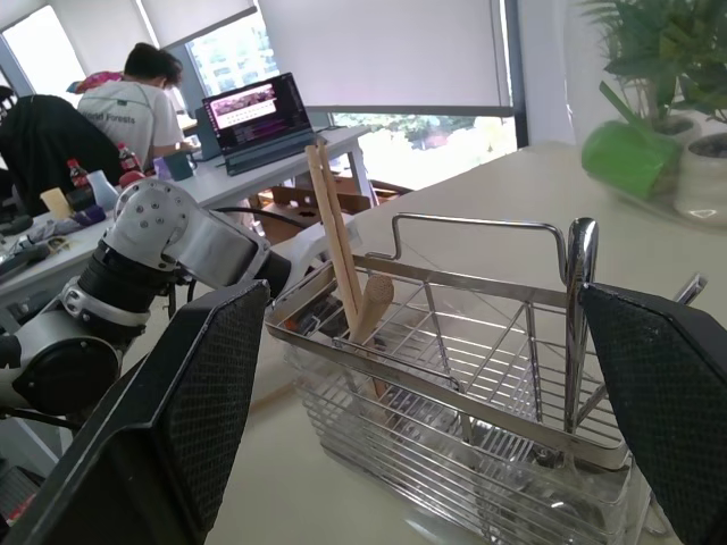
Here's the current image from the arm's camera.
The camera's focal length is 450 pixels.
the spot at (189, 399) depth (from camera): 63 mm
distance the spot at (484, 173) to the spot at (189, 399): 800 mm
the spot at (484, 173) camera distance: 798 mm
